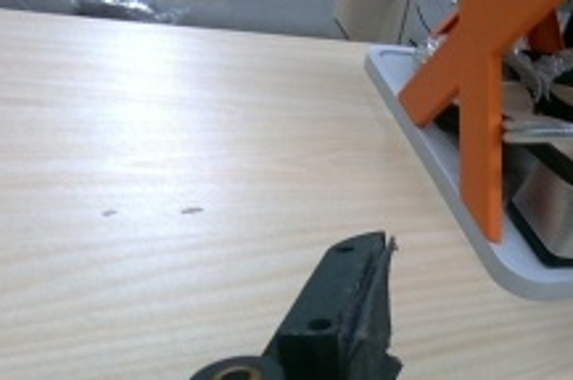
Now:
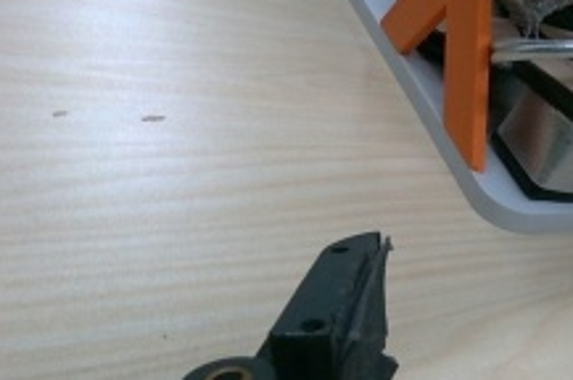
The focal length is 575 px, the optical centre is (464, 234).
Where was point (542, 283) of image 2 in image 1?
[561, 351]
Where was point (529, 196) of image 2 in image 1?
[545, 264]
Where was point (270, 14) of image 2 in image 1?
[295, 95]
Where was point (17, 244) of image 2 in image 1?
[75, 344]
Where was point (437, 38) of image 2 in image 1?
[452, 111]
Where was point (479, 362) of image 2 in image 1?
out of view
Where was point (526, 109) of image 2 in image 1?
[539, 181]
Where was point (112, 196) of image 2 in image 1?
[157, 291]
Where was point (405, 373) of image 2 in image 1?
out of view
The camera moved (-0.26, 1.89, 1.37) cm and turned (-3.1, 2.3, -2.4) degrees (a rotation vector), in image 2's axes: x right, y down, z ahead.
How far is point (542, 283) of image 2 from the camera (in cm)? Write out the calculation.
Match in image 1: (561, 351)
Lens distortion: small
Corrected for the turn = (561, 351) rotated by (3.1, -2.3, 2.4) degrees = (532, 322)
Disparity in y = 322 - 283 = 39 px
Pixels from centre = 322 - 234 = 88 px
Depth = (focal length * move down - pixels from centre * move ahead) / disparity = (575 * 1.89 - 88 * 1.37) / 39 = (1086.75 - 120.56) / 39 = 966.19 / 39 = 24.8 cm
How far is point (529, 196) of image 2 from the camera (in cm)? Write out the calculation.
Match in image 1: (545, 264)
Lens distortion: small
Corrected for the turn = (545, 264) rotated by (3.1, -2.3, 2.4) degrees = (521, 236)
Disparity in y = 236 - 196 = 40 px
Pixels from centre = 236 - 234 = 2 px
Depth = (focal length * move down - pixels from centre * move ahead) / disparity = (575 * 1.89 - 2 * 1.37) / 40 = (1086.75 - 2.74) / 40 = 1084.01 / 40 = 27.1 cm
